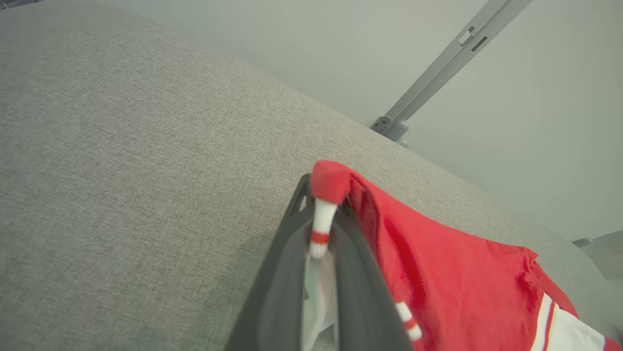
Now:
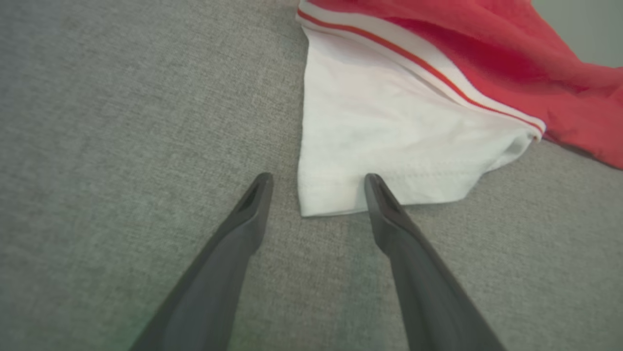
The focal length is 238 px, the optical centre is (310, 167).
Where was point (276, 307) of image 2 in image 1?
out of view
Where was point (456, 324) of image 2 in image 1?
on the gripper
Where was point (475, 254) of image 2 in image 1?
out of view
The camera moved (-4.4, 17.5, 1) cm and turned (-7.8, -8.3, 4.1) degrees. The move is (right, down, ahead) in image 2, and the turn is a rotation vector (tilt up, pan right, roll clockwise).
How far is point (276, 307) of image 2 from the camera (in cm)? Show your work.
In image 1: out of view, so can't triangulate
Depth ≈ 8.3 cm
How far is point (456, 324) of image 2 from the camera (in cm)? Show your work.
In image 1: it moves with the camera, so can't triangulate
Depth ≈ 5.2 cm
